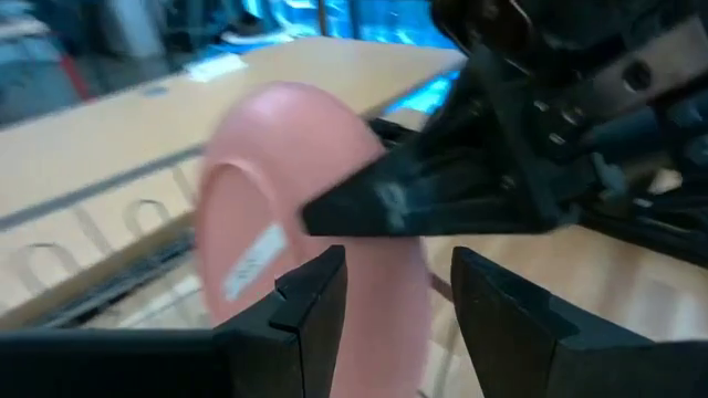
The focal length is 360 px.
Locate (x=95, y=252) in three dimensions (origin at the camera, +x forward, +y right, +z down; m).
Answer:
(0.443, -0.327, 0.063)

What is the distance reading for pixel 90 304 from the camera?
36.3cm

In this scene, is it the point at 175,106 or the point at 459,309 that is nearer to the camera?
the point at 459,309

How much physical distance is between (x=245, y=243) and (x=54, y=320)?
10.69 inches

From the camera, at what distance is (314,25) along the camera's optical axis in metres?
2.31

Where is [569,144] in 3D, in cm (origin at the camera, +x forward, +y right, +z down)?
(10.4, 6.2, -1.7)

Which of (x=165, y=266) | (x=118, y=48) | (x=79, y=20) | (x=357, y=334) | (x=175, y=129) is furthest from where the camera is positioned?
(x=118, y=48)

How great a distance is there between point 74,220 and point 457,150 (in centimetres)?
58.0

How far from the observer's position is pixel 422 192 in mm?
123

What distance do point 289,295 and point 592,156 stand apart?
0.10 m

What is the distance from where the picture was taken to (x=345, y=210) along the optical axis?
128 millimetres

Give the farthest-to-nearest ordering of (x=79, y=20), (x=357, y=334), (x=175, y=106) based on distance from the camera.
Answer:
(x=79, y=20) → (x=175, y=106) → (x=357, y=334)

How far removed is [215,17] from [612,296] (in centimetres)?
354.2

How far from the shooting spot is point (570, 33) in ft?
0.35

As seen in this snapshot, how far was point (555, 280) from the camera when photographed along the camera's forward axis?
0.35 m

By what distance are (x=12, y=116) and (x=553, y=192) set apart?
3493 millimetres

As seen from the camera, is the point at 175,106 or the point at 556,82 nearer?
the point at 556,82

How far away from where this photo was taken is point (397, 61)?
3.328 ft

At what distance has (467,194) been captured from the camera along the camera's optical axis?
12.2 centimetres

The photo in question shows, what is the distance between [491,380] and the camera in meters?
0.08

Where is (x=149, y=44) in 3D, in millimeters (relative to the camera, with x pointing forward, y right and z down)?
(3193, -1868, -1422)

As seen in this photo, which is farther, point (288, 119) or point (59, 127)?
point (59, 127)

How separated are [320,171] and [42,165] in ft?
2.56
